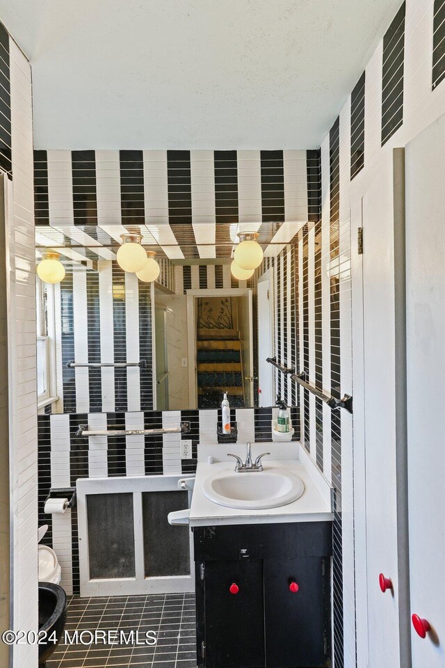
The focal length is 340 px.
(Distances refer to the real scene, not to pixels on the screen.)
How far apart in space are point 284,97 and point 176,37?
460 mm

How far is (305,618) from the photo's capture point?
1448 millimetres

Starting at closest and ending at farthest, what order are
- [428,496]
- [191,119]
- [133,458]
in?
[428,496]
[191,119]
[133,458]

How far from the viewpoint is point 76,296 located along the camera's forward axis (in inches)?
76.0

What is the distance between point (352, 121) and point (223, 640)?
2.12m

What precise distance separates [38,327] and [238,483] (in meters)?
1.37

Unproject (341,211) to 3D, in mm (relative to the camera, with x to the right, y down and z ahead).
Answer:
(472, -489, 1360)

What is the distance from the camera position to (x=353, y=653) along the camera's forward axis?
121 cm

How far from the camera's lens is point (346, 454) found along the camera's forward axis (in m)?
1.26

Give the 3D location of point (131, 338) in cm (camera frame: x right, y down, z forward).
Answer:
(-52, 3, 195)

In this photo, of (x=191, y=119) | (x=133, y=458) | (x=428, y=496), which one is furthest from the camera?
(x=133, y=458)

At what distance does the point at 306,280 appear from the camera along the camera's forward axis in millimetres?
1807

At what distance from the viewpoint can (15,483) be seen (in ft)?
2.75

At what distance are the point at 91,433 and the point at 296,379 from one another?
3.85 feet

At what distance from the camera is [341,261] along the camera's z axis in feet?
4.36

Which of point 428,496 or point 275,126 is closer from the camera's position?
point 428,496

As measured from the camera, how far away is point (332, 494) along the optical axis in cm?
142

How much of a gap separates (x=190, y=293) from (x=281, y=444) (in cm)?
100

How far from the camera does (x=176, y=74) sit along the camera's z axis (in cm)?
114

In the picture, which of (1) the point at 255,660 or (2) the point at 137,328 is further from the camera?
(2) the point at 137,328

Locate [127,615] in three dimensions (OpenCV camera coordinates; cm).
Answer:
(-50, 148, 180)

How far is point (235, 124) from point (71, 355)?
1.44m

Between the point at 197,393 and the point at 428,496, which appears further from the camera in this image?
the point at 197,393
